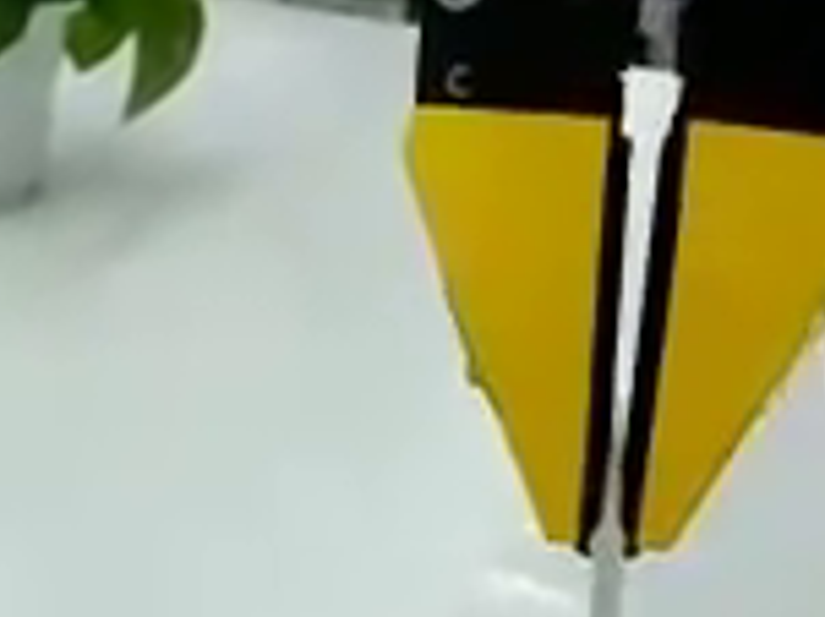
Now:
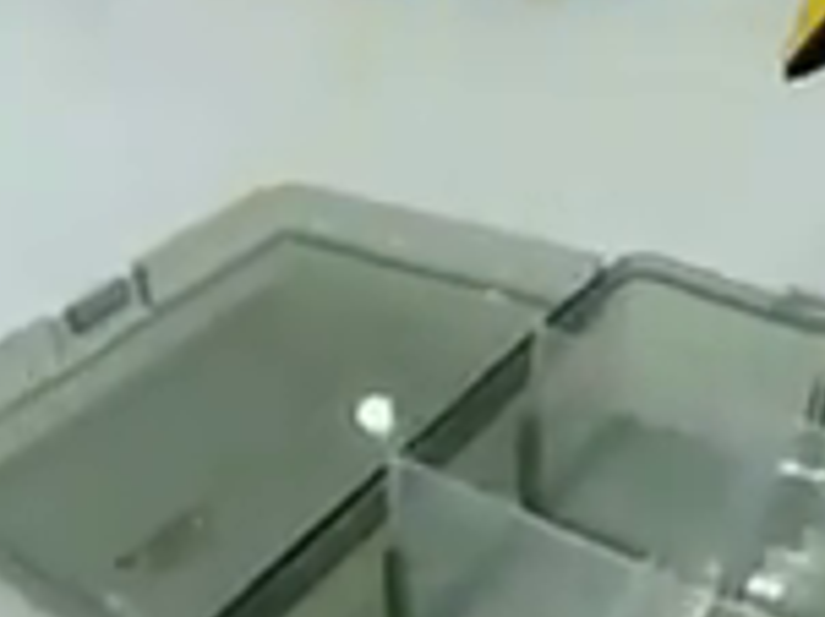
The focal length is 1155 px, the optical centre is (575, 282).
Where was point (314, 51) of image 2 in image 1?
out of view
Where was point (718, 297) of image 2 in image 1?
out of view
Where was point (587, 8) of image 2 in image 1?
[95, 294]
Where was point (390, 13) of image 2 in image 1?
out of view
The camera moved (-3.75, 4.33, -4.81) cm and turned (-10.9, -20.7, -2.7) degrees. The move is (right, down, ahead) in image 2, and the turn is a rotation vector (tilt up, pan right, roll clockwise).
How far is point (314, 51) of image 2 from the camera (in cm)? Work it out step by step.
Match in image 1: out of view, so can't triangulate
Depth by eye ~ 53.3 cm
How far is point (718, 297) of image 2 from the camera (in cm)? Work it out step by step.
Match in image 1: out of view, so can't triangulate
Depth by eye ~ 28.2 cm
